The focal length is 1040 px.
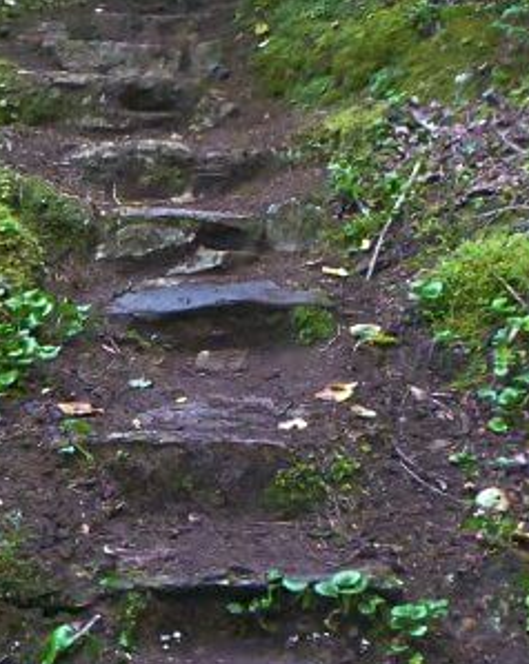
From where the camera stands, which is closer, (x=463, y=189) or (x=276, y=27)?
(x=463, y=189)

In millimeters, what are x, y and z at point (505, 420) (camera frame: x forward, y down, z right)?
(4548, 361, 1002)

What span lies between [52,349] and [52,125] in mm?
3095

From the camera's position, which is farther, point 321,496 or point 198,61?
point 198,61

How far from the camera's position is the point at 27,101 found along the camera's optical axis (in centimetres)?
756

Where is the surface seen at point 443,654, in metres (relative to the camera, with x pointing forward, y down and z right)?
(3.67, 1.06, 0.58)

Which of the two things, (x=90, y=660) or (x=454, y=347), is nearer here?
(x=90, y=660)

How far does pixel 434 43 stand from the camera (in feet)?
23.5

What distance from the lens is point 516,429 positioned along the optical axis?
4503mm

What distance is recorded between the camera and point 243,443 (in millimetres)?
4400

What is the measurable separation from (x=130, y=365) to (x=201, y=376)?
1.17ft

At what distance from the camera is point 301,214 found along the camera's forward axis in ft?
21.0

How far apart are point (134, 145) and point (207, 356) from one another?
240 cm

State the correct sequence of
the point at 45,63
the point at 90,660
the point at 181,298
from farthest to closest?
the point at 45,63
the point at 181,298
the point at 90,660

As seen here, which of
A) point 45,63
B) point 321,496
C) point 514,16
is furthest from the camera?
point 45,63

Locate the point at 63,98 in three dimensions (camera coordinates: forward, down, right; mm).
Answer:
(7700, -1774, -1529)

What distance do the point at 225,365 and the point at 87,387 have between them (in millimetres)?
750

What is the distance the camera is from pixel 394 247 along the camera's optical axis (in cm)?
590

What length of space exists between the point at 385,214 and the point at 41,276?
2.01 m

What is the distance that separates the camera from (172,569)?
12.7 feet

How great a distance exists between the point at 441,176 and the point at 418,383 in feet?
5.24

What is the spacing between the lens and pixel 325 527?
4.17m

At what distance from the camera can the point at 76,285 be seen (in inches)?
230
